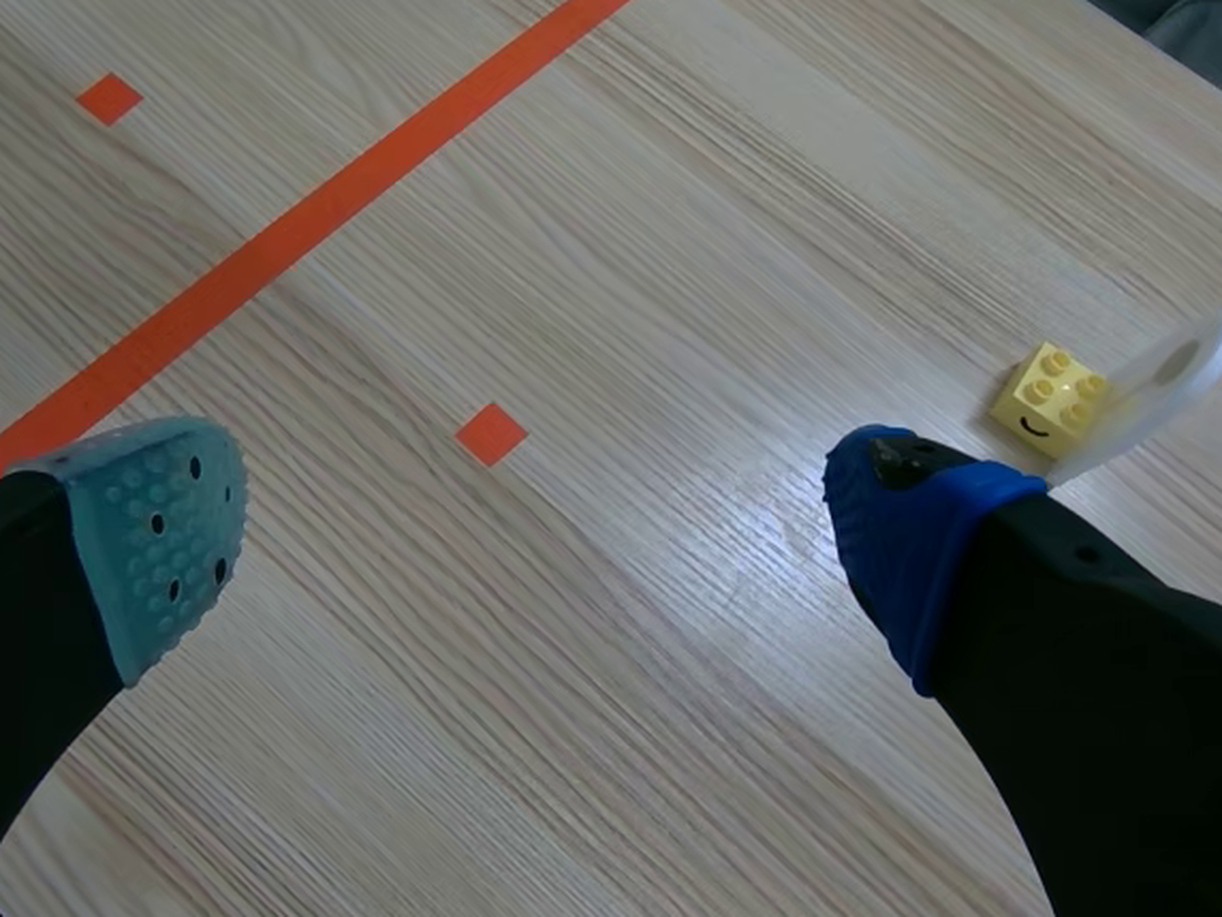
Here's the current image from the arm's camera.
Please work out how wide the small yellow studded brick is. Measure in millimeters. Roughly is fine. -> Around 36 millimetres
How much distance separates the camera from the small yellow studded brick? Measure in millimeters. Roughly is fine. -> Around 340 millimetres
